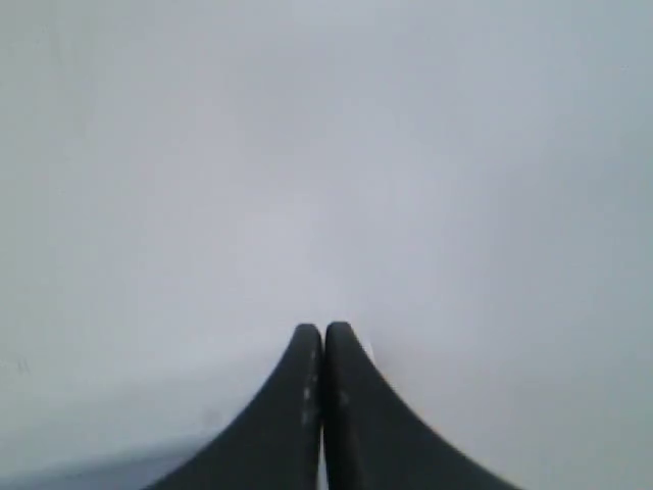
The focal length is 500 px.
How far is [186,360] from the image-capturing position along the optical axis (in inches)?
27.50

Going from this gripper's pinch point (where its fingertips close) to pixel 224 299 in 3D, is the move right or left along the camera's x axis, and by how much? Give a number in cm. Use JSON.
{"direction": "left", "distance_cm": 13.7}

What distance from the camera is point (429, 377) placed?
65.0 cm

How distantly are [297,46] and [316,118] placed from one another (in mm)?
100

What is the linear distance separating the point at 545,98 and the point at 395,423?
0.646 meters

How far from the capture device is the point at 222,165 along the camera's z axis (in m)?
0.692

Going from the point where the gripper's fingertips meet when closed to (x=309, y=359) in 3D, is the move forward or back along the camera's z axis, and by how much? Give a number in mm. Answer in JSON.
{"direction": "back", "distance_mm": 21}

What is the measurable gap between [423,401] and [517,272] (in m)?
0.204

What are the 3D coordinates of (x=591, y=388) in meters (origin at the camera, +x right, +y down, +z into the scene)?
(0.325, 0.200, 0.619)

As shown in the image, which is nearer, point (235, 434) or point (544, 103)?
point (235, 434)

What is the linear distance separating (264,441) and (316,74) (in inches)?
25.43

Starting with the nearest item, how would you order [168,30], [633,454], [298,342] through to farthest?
[298,342]
[633,454]
[168,30]

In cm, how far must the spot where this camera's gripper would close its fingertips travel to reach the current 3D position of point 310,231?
55.8

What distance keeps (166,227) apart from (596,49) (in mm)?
603

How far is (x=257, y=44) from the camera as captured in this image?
68.1 centimetres

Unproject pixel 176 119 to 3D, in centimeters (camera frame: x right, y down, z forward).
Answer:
(-20.6, -14.5, 69.9)

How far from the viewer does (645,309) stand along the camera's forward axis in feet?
2.013

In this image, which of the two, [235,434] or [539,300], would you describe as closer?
[235,434]

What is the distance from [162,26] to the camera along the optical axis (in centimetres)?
69.6

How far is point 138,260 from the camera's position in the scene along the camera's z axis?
2.335 ft

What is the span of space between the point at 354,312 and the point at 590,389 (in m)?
0.300

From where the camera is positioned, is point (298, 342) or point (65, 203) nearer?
point (298, 342)

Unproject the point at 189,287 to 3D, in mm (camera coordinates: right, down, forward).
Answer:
(-189, 88, 702)

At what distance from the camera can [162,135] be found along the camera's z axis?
0.701 m

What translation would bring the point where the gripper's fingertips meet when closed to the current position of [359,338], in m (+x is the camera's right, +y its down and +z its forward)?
(0.047, 0.119, 0.545)

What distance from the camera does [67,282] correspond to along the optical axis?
0.725 meters

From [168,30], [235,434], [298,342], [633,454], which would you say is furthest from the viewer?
[168,30]
